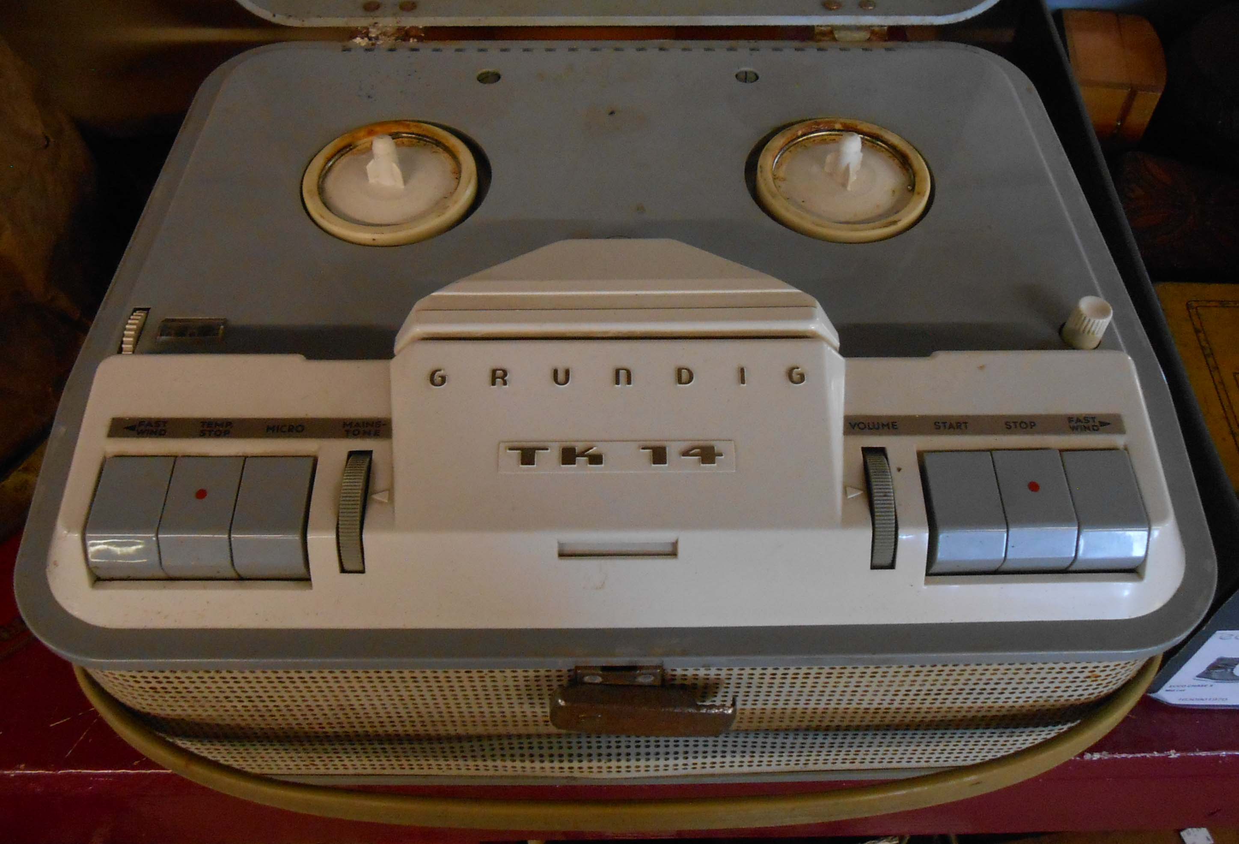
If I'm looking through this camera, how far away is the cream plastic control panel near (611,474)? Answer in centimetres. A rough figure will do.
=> 34
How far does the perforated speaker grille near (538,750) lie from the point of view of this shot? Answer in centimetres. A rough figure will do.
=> 41
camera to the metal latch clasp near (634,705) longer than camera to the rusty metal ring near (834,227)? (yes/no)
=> No
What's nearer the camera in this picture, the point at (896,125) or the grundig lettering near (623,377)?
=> grundig lettering near (623,377)
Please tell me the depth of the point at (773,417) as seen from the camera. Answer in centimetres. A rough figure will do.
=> 35
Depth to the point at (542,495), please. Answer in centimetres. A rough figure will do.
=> 34
